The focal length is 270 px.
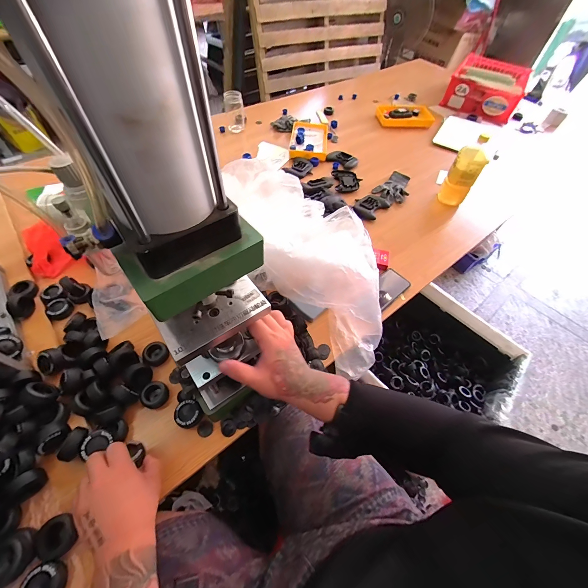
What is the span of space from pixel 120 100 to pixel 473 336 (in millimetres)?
1267

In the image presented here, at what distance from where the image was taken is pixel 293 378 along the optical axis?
390mm

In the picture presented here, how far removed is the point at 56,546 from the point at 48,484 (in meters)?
0.092

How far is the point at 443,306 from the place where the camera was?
112.6cm

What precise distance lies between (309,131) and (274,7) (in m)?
1.307

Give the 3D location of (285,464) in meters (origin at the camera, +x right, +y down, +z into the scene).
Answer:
(-0.017, 0.349, 0.558)

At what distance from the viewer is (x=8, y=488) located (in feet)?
1.330

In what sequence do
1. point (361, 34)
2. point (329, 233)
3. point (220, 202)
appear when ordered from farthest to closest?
point (361, 34), point (329, 233), point (220, 202)

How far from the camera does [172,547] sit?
18.48 inches

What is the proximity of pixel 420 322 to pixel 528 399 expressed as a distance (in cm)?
64.5

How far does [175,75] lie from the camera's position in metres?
0.157

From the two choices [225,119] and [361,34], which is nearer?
[225,119]

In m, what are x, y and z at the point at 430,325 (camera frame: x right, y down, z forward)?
(0.598, 0.139, 1.197)

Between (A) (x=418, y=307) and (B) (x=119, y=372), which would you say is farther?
(A) (x=418, y=307)

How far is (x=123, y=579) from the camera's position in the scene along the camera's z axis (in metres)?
0.308

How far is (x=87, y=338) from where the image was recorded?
21.93 inches

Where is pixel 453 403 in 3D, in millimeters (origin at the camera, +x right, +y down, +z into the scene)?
(536, 369, 917)

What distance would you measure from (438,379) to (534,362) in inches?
31.25

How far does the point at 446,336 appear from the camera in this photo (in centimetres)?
116.5

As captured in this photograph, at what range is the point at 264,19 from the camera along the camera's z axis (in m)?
1.762

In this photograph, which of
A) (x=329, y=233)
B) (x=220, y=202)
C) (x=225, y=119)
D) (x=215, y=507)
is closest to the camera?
(x=220, y=202)

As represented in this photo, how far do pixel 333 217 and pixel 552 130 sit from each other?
1306 mm

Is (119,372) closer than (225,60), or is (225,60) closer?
(119,372)
